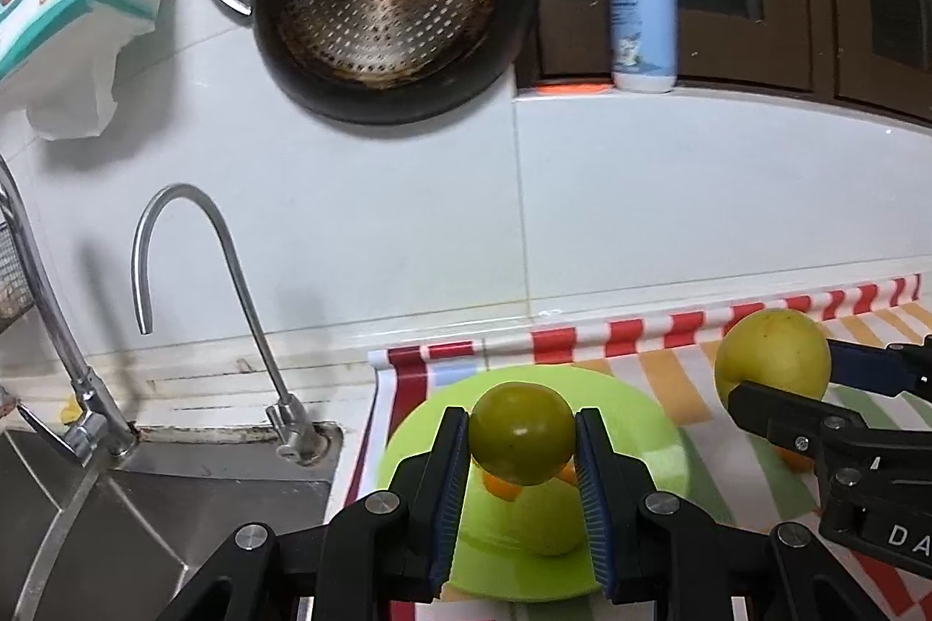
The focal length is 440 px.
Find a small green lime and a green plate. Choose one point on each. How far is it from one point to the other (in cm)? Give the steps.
Small green lime: at (520, 431), depth ≈ 10.9 cm
Green plate: at (491, 564), depth ≈ 23.4 cm
Offset in the image plane ≈ 12.4 cm
Depth offset = 23.4 - 10.9 = 12.5 cm
Distance = sqrt(offset in the image plane^2 + depth offset^2) = sqrt(12.4^2 + 12.5^2) = 17.6 cm
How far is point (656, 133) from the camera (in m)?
0.356
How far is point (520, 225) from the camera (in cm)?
38.4
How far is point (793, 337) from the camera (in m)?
0.139
